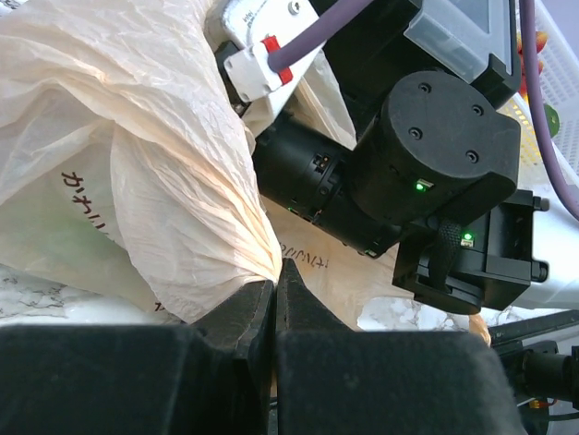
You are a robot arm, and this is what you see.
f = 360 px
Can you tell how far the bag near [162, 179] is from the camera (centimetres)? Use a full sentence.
From the lens, the bag near [162, 179] is about 13.7 cm away.
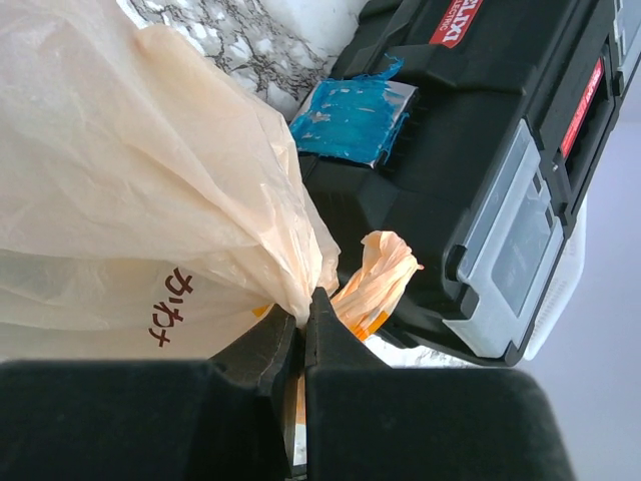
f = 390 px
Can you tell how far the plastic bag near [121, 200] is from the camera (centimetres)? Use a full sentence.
From the lens, the plastic bag near [121, 200] is about 12.4 cm away.
